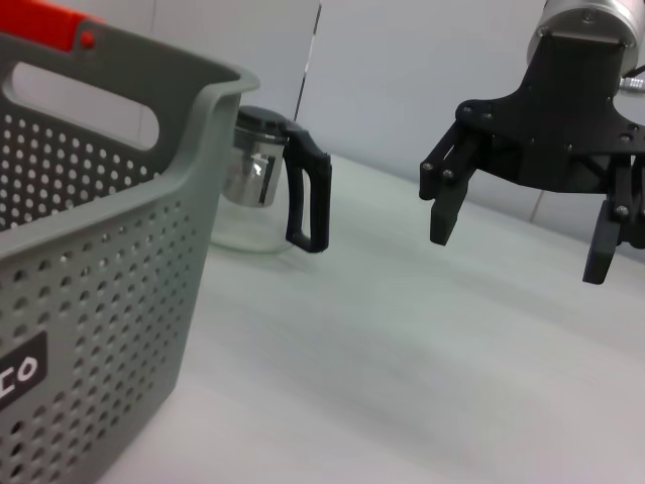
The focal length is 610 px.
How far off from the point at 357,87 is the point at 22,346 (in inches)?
30.99

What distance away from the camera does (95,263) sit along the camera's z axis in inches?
8.98

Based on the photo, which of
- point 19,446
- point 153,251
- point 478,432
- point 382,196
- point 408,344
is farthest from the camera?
point 382,196

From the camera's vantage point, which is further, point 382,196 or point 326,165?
point 382,196

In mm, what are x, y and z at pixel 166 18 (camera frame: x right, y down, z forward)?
(-191, -273, 758)

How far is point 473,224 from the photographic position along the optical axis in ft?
2.646

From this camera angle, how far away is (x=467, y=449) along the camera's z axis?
0.390 metres

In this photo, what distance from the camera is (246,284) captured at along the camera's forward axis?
0.513 metres

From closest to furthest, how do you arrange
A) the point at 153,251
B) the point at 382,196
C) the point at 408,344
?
the point at 153,251 → the point at 408,344 → the point at 382,196

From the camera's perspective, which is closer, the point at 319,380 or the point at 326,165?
the point at 319,380

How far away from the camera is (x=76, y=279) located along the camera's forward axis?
0.721 ft

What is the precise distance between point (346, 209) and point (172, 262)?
46.5 cm

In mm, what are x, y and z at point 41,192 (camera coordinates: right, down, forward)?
(-179, -32, 395)

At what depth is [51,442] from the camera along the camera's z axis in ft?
0.787

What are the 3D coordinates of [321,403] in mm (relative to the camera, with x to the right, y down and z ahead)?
(-1, 104, 395)

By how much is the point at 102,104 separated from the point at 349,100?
0.447 metres

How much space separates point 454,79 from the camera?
87.9 centimetres

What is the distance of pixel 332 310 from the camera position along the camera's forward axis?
0.508 m

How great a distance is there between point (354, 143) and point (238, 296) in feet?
1.710

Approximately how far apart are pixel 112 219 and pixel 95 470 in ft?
0.437

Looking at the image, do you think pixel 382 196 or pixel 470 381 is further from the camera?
pixel 382 196

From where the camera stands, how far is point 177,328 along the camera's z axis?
1.066 feet

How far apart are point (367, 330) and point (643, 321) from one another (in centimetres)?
33.3
